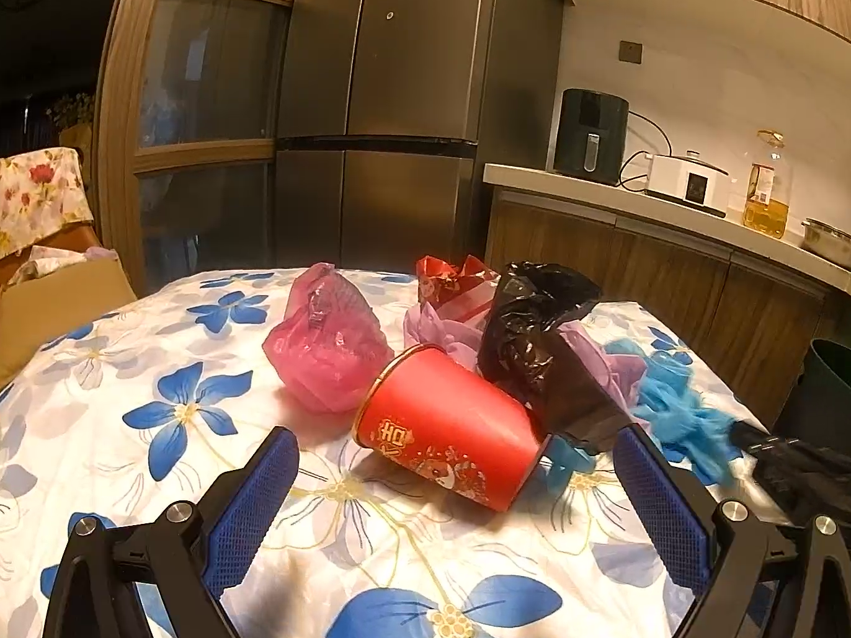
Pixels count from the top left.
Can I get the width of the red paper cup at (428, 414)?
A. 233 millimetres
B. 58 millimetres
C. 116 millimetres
B
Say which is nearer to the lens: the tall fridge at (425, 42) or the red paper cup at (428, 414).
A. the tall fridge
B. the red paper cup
B
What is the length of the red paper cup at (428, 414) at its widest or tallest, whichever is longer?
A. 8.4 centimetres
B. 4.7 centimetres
A
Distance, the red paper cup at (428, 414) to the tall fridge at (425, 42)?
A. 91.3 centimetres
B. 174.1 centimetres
A
